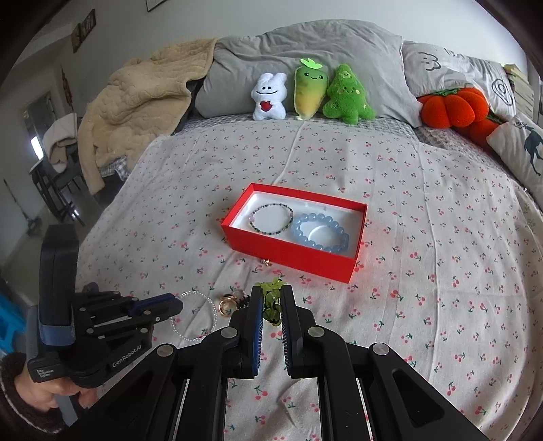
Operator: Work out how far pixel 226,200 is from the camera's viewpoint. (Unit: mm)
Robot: I'd say 381 millimeters.
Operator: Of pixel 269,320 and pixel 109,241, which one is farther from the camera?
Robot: Pixel 109,241, it's more distant.
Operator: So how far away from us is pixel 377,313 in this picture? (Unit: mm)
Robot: Its depth is about 211 millimeters.
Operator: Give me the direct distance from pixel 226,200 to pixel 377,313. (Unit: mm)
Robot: I get 313 millimeters.
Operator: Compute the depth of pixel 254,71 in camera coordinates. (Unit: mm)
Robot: Pixel 254,71 sits about 594 millimeters away.
